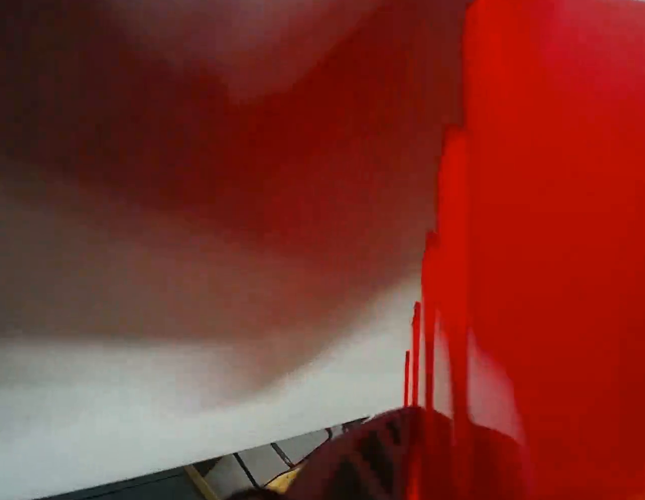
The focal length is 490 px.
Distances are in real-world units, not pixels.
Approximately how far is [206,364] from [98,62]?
95 mm

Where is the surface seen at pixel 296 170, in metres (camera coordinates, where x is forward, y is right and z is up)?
(0.106, -0.006, 0.017)

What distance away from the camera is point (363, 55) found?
0.093 meters

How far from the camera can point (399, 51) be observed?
9.8 centimetres

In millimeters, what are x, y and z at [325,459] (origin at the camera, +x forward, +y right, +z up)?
(93, 0, -40)

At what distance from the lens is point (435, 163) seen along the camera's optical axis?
142 mm

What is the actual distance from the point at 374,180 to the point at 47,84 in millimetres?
80

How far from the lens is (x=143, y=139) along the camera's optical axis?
0.078m

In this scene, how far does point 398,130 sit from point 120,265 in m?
0.068

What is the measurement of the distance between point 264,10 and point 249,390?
13.3cm

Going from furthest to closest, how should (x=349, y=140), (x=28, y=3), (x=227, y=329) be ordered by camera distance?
(x=227, y=329), (x=349, y=140), (x=28, y=3)

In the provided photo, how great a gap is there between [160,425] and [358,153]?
0.328 ft

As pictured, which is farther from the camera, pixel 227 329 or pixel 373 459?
pixel 227 329

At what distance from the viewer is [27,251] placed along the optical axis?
0.078 m

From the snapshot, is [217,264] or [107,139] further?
[217,264]

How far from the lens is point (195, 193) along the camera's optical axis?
0.092 m

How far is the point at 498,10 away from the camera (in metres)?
0.085

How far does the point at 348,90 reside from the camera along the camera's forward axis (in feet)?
0.320

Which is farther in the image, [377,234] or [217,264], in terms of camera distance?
[377,234]

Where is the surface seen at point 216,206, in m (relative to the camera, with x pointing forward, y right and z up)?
(0.099, -0.020, 0.008)

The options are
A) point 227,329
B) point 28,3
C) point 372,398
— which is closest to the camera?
point 28,3

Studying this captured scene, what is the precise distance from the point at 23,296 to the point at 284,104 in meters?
0.054

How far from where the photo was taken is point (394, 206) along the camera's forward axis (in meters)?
0.146
